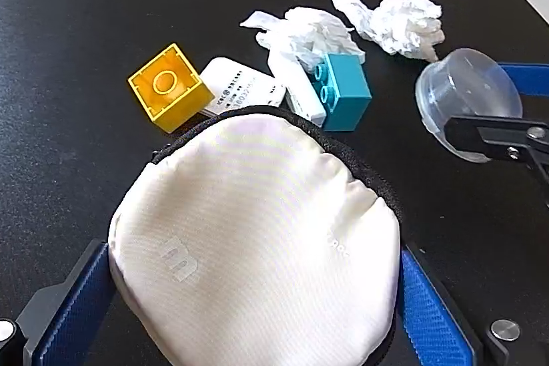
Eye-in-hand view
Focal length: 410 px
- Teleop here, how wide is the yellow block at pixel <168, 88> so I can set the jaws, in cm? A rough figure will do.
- 3 cm
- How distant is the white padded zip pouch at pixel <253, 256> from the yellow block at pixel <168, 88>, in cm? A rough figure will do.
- 12 cm
